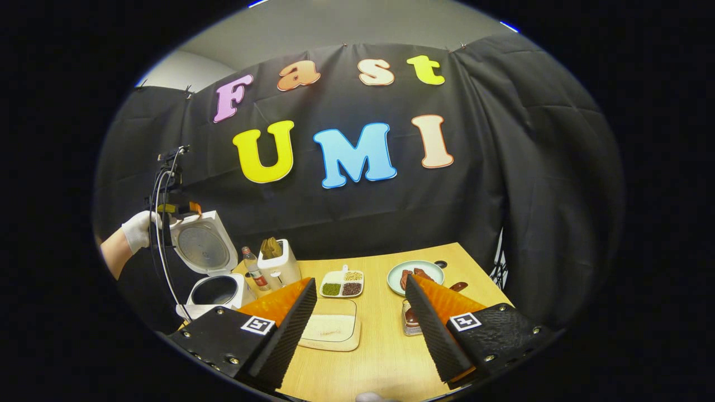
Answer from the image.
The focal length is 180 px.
<question>Give me the range from the camera to the point at 329,180. [cm] Return JSON.</question>
<answer>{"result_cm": 81.1}</answer>
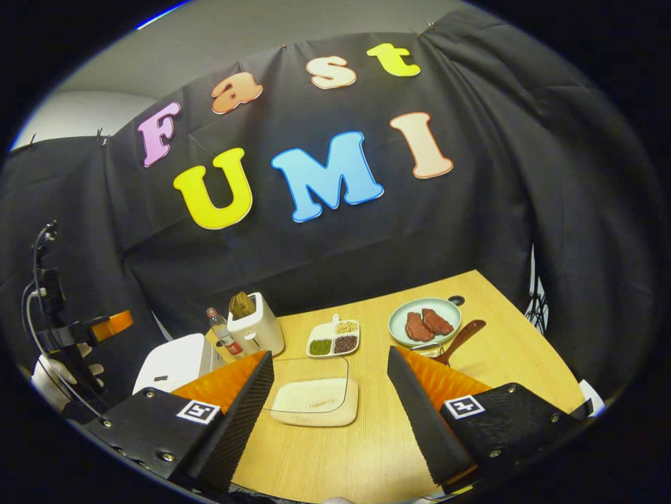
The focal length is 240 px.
<question>Give me the range from the camera to the point at 428,249. [cm] Return JSON.</question>
<answer>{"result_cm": 83.3}</answer>
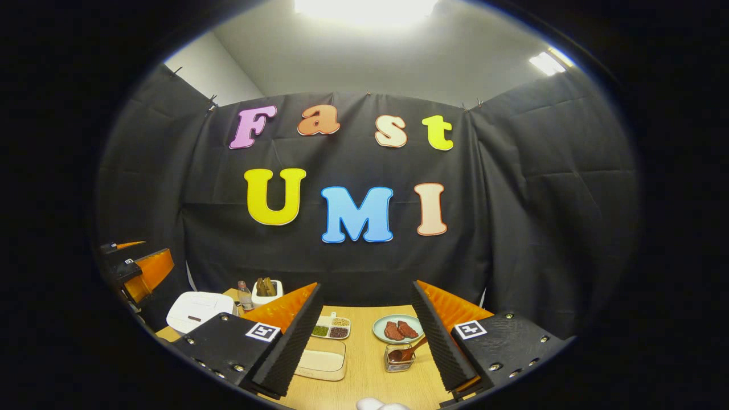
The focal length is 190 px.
<question>Give me the range from the camera to the point at 453,85. [cm] Return JSON.</question>
<answer>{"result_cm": 161.1}</answer>
